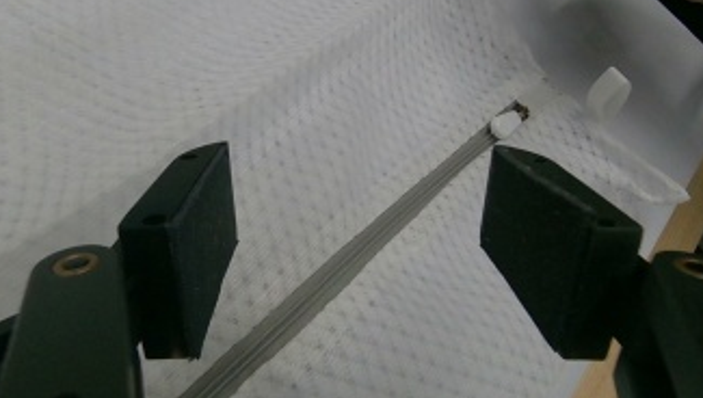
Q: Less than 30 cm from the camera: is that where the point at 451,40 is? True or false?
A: true
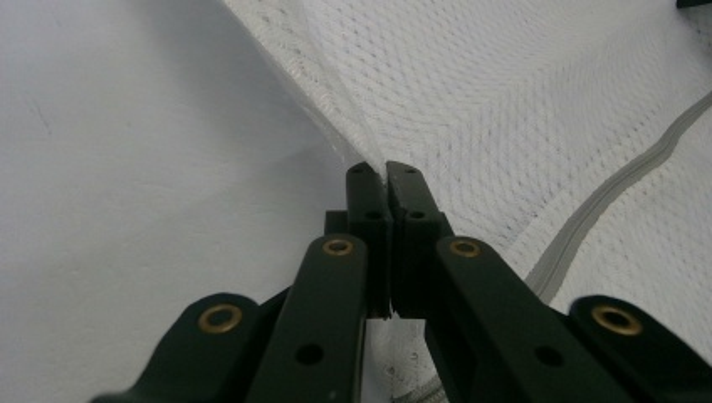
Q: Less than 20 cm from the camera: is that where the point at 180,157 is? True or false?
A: true
